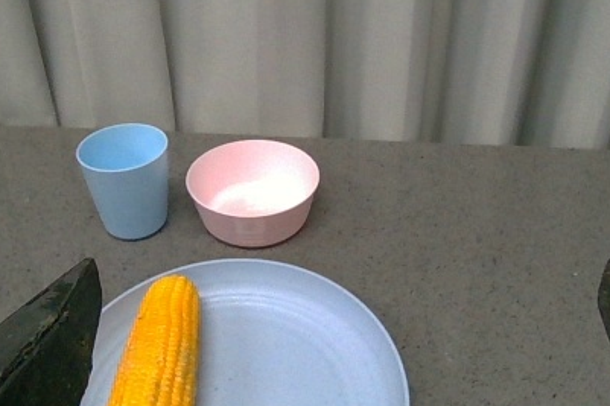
- Current distance from fingertips to the plate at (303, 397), in millimetres? Digits only.
= 325
